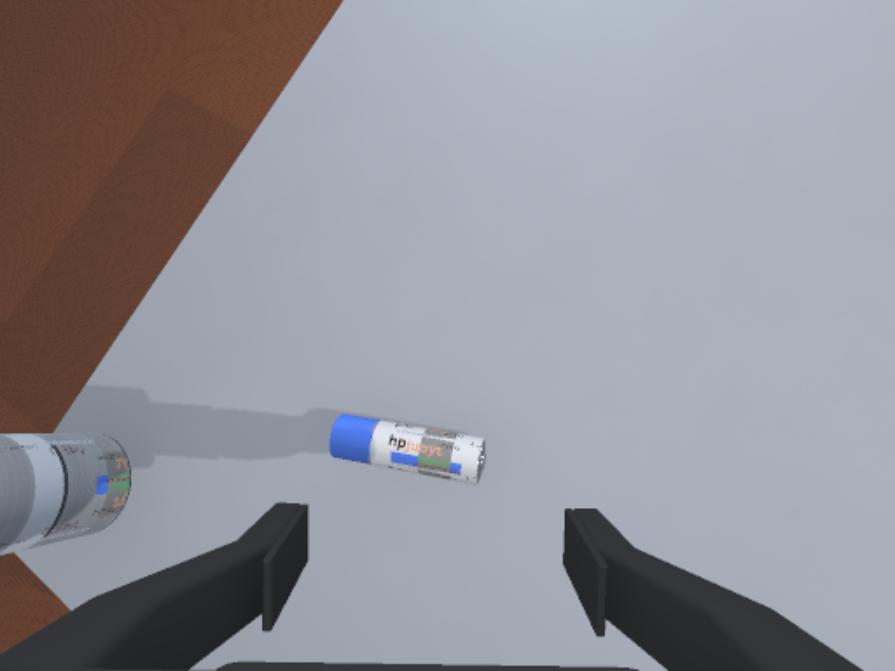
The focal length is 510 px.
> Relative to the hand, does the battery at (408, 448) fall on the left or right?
Left.
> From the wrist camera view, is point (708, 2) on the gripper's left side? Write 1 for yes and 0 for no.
0
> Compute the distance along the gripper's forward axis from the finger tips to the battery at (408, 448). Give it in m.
0.09 m.
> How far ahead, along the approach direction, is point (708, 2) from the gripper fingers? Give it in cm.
13 cm.
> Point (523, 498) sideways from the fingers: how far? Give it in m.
Right: 0.04 m.
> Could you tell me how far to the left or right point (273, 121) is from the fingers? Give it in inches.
Left: 4 in.
